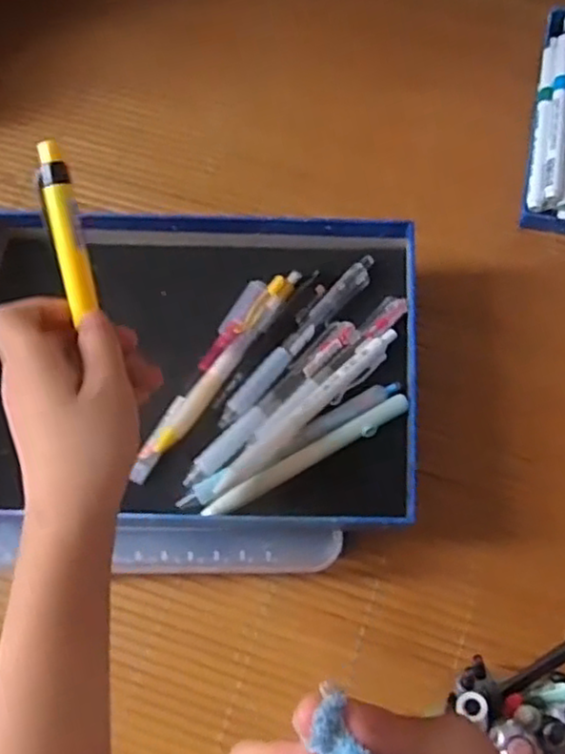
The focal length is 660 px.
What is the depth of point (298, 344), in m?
0.394
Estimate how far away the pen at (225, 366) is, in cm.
38.8
